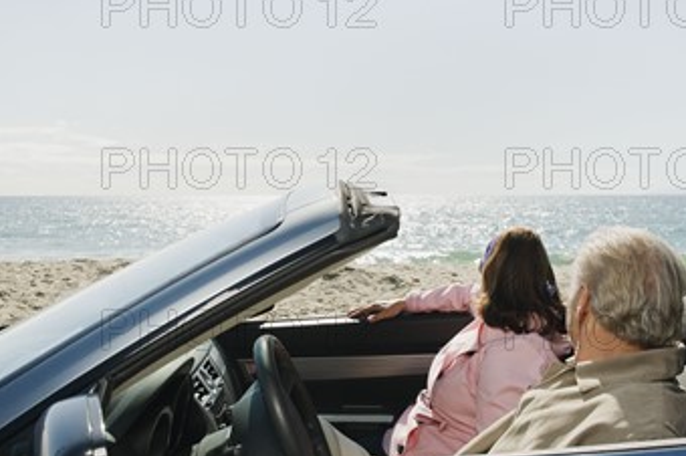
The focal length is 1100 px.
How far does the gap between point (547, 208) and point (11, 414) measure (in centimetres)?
6900

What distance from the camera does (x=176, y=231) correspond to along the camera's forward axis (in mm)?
58626

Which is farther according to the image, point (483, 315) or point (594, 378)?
point (483, 315)

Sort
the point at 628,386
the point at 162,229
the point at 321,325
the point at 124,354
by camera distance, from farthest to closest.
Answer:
1. the point at 162,229
2. the point at 321,325
3. the point at 628,386
4. the point at 124,354

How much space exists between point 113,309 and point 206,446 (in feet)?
1.99

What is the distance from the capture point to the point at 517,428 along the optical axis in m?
2.46

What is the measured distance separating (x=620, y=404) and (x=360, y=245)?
0.69 meters

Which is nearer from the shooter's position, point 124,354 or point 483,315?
point 124,354

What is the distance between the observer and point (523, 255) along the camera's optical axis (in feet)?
10.7

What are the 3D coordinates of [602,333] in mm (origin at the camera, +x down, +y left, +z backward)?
(239, -583, -2505)

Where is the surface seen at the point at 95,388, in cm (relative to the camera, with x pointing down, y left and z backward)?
(29, 45, -199)

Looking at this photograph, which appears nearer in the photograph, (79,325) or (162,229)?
(79,325)

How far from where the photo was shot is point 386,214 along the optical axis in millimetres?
2208

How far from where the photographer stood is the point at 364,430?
3.81m

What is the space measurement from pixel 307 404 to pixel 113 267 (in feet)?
51.7

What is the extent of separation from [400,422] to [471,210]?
227ft

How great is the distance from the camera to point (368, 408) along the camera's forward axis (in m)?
3.90

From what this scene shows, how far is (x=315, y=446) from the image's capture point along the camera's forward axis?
236cm

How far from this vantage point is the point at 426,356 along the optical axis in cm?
397

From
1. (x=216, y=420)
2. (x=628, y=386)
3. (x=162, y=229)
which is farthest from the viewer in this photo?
(x=162, y=229)

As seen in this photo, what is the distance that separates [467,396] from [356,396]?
2.74 ft

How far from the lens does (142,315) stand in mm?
2069

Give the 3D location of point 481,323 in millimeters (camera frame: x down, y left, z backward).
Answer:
(280, -403, -3233)
